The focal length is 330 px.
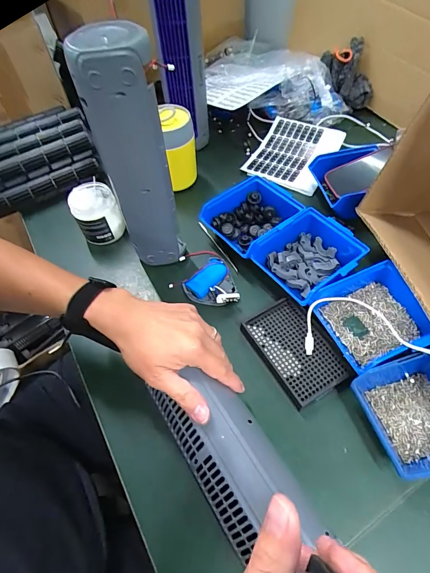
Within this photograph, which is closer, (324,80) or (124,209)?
(124,209)

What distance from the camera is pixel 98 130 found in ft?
1.237

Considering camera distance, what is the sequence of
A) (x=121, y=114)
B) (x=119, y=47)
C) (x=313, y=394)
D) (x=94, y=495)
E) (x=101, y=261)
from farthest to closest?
(x=101, y=261)
(x=94, y=495)
(x=313, y=394)
(x=121, y=114)
(x=119, y=47)

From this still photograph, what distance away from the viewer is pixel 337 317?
0.466 meters

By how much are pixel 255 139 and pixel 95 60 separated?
1.682 feet

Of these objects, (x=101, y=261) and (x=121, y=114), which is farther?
(x=101, y=261)

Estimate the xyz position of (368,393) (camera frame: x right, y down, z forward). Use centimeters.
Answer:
(19.3, 13.4, 41.1)

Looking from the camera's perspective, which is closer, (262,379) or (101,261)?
(262,379)

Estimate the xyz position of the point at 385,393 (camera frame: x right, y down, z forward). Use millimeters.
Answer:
(215, 134, 412)

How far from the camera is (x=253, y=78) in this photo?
75.0 cm

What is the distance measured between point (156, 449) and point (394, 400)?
0.978 feet

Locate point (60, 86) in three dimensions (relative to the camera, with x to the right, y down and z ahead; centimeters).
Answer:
(-38.0, -49.1, 80.5)

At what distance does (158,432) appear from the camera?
1.328 feet

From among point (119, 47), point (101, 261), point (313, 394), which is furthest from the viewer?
point (101, 261)

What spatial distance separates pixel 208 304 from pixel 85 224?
24.6 cm

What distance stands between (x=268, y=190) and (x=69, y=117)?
0.459 m

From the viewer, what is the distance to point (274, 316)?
47.4 cm

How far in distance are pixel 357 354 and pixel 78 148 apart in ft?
2.078

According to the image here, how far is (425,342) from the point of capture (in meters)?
0.387

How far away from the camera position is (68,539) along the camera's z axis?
362mm

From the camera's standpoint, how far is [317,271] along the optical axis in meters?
0.517

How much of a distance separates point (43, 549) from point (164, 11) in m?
0.808

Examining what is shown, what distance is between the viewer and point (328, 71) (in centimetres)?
72.0
